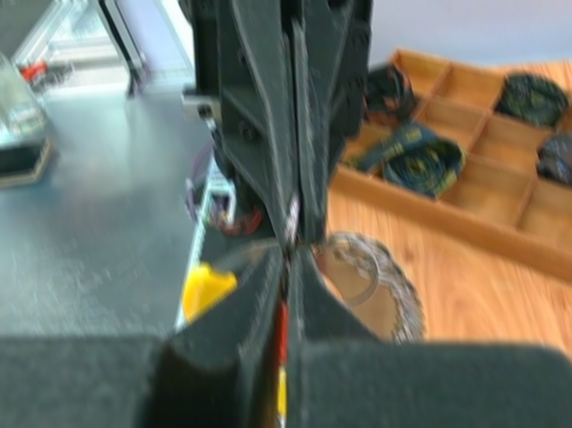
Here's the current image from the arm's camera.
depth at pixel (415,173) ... 574 mm
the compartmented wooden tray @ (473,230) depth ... 529 mm
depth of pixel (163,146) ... 739 mm
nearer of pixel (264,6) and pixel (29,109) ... pixel (264,6)
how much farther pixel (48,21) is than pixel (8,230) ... 370 mm
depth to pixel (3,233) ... 678 mm
